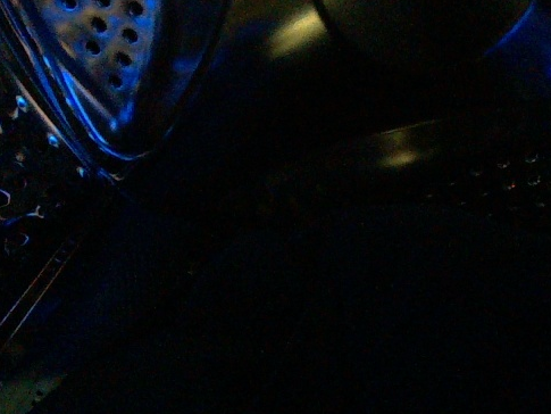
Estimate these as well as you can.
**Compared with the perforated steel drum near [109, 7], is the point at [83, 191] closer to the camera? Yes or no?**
No.

